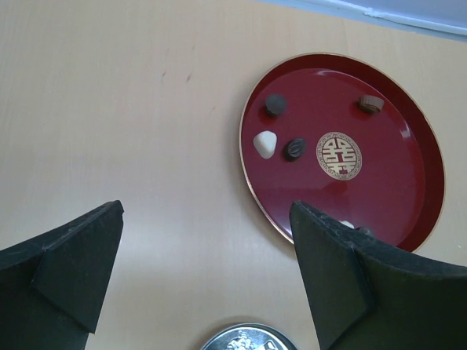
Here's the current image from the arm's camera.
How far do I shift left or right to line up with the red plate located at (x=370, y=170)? Right: 21.9 centimetres.
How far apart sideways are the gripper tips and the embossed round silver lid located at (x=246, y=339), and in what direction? Right: 3.6 centimetres.
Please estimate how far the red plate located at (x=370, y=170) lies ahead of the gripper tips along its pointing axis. 18.9 centimetres.
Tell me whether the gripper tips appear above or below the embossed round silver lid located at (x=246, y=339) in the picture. Above.
